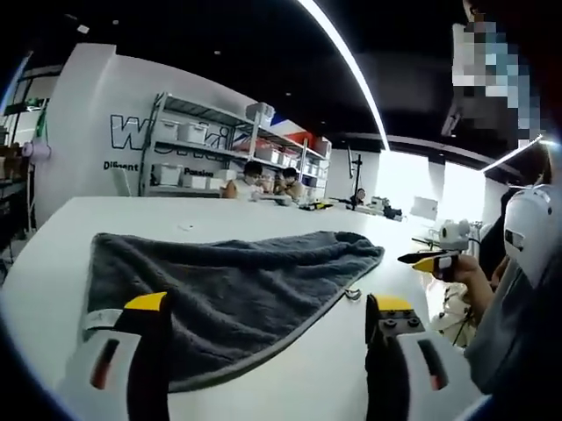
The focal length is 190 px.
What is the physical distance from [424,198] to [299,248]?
6.059 meters

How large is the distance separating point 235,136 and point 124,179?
2587 millimetres

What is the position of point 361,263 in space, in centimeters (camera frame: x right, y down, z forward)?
(18.5, 11.2, 35.9)

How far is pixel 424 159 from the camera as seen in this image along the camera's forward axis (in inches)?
170.44

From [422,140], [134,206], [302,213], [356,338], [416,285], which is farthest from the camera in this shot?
[422,140]

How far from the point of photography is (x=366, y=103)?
303.9 centimetres

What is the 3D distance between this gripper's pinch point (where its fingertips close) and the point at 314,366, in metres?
0.100

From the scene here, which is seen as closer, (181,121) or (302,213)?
(302,213)

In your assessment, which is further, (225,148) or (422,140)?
(422,140)

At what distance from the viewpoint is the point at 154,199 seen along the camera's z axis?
81.7cm

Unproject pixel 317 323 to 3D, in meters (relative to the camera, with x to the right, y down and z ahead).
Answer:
(0.050, 0.135, 0.191)

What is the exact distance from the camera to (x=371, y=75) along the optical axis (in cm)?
207.5

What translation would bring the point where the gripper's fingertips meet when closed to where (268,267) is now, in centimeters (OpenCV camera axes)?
(-1.0, 4.3, 17.5)

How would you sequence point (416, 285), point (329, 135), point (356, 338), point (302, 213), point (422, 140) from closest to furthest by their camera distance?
point (356, 338) < point (416, 285) < point (302, 213) < point (422, 140) < point (329, 135)

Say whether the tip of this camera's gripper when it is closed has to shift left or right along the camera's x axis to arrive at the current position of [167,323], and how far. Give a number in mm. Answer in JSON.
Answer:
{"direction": "left", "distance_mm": 60}

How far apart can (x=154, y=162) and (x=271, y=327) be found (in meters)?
2.705

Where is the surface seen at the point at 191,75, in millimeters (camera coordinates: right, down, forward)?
(-1324, -2148, 2114)

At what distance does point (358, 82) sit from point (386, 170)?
4.030m

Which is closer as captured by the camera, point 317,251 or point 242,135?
point 317,251

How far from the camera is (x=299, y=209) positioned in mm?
1316

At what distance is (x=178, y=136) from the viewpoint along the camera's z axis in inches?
76.17

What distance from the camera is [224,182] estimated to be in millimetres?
2523

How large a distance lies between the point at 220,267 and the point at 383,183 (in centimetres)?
630.0

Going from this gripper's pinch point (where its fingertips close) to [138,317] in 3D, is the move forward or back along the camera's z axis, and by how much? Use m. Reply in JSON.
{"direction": "back", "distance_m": 0.062}

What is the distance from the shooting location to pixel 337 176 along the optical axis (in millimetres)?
5690

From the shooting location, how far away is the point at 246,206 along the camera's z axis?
3.444 feet

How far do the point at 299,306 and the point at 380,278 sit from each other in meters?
0.224
